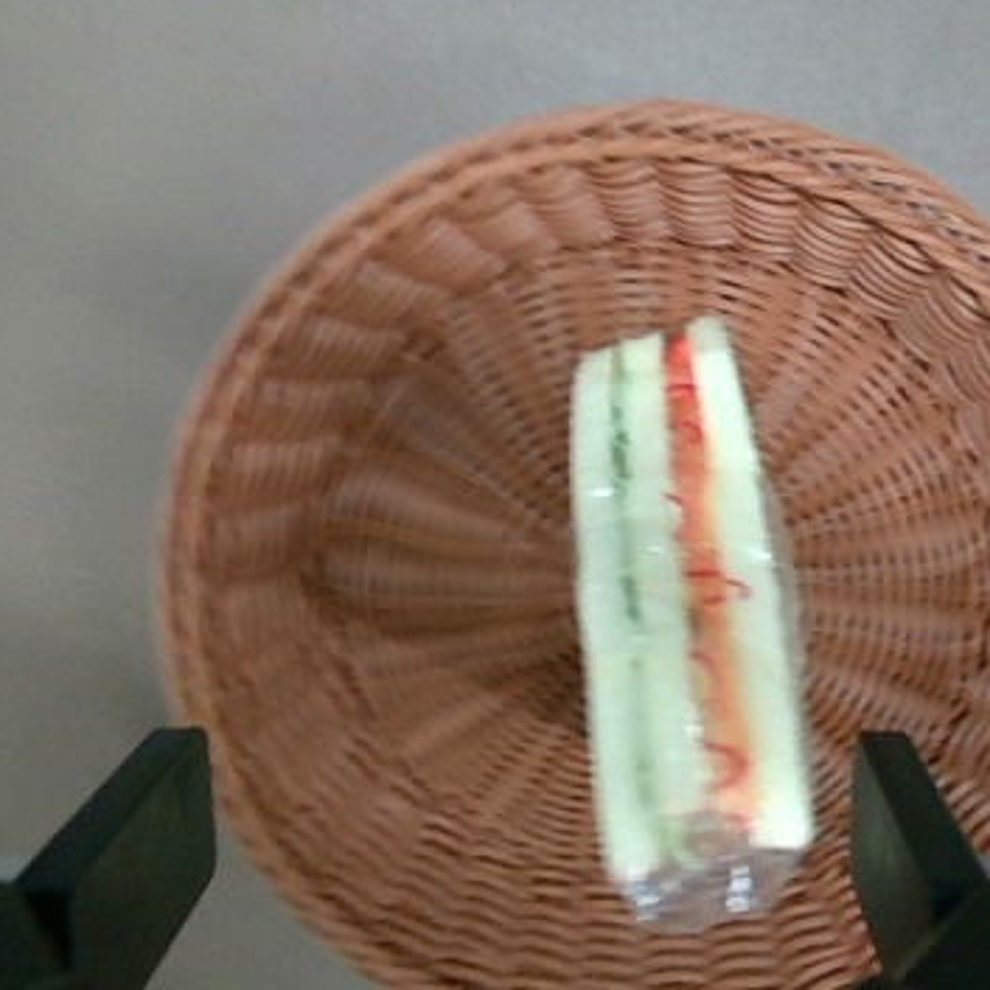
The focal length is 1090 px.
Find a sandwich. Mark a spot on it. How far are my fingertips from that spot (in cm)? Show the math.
Where the fingertips would meet: pixel (541, 747), depth ≈ 16.3 cm
Sandwich: pixel (688, 618), depth ≈ 26.9 cm
Forward = object depth − fingertip depth = 26.9 − 16.3 = 10.6 cm
Right of the fingertips ≈ 2.9 cm
Down from the fingertips ≈ 0.2 cm
Distance = √(forward² + right² + down²) = √(10.6² + 2.9² + 0.2²) = 11.0 cm
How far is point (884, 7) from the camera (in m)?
0.34
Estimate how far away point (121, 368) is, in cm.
36.9
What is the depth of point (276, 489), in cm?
34.1
